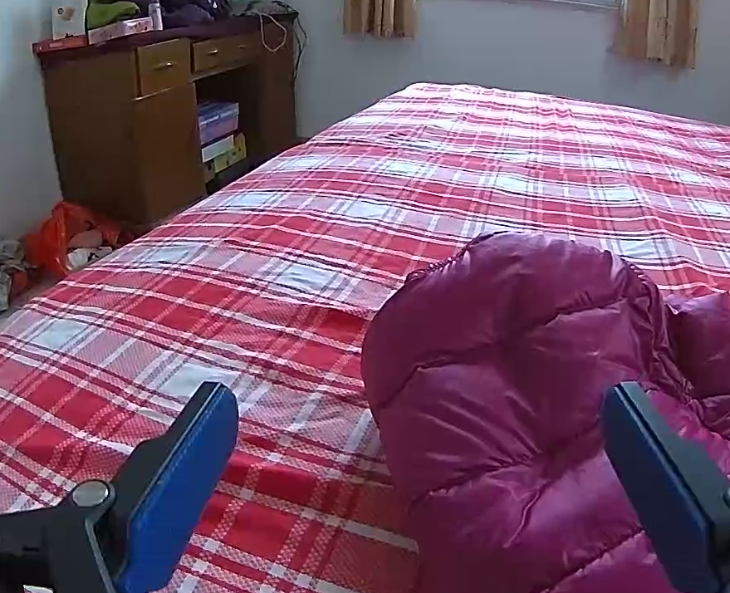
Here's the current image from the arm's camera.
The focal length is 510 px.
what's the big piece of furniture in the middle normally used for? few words Sleeping and resting
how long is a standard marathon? A standard marathon is 42.195 km long, about 26.2 miles.
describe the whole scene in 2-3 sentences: This is a bedroom with a large bed under a red and white plaid cover, and a puffy purple quilted item lies on it near the camera. A brown wooden desk with things piled on top stands against the wall at the back left, and short patterned curtains hang at the far wall. Two gripper fingers with blue pads reach in from the bottom corners.
Depth to the wooden desk seen at (163, 124), please. In mm, please. Number only. 1669
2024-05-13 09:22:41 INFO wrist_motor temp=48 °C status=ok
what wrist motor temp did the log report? The log reported a wrist motor temperature of 48 °C.
I'm trying to figure out if point (353, 366) or the red plaid bed seen at (703, 191) is closer to the camera. Which? point (353, 366)
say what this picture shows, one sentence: A gripper with two blue-padded fingers is held over a bed, with a shiny purple padded item lying on the cover.
closer one? point (555, 433) / point (26, 366) point (555, 433)
